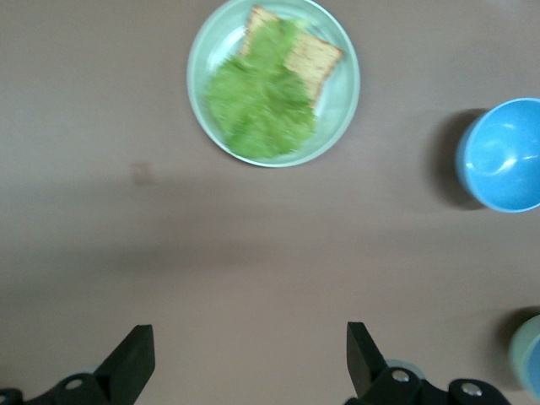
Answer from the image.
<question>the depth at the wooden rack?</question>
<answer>This image doesn't seem to have a wooden rack in it.</answer>
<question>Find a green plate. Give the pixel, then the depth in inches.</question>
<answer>337,109, 15.9in</answer>
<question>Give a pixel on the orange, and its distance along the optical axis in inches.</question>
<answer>I can't find the orange in this picture.</answer>
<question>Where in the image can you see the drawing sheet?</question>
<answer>I don't see any drawing sheet in this image.</answer>
